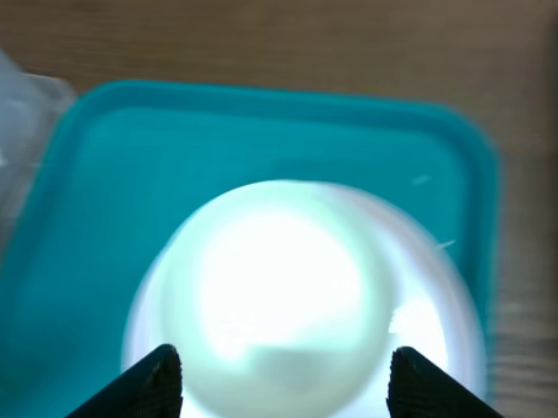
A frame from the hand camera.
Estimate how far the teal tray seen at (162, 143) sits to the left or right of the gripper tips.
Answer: Left 0.090 meters.
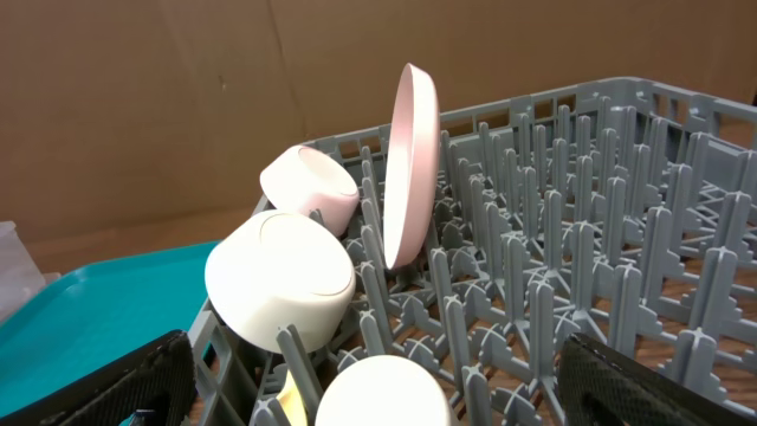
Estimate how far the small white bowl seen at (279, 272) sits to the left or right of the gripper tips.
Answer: Left 0.067 meters.
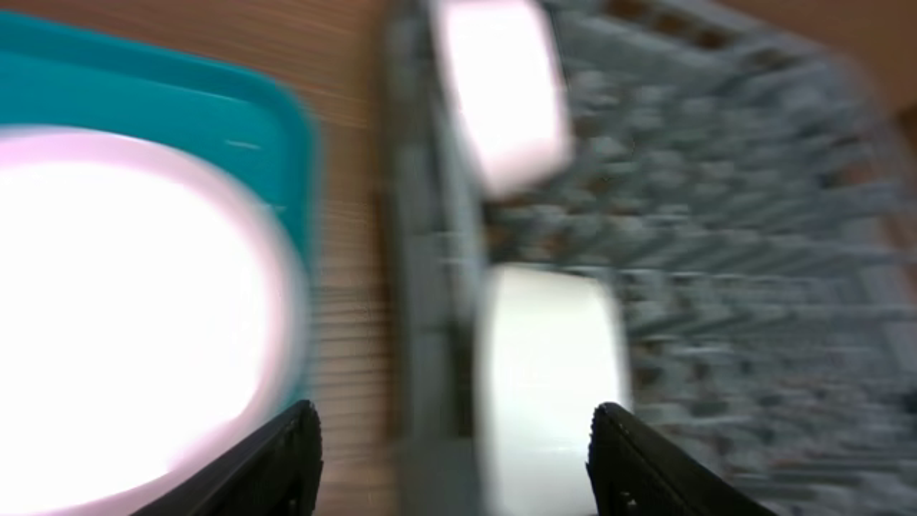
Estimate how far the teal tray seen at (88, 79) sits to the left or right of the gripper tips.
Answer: Left 0.207 meters.
